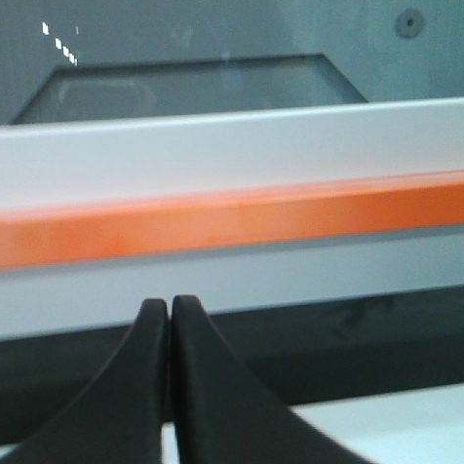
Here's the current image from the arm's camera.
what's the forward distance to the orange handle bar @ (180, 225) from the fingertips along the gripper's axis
Approximately 96 millimeters.
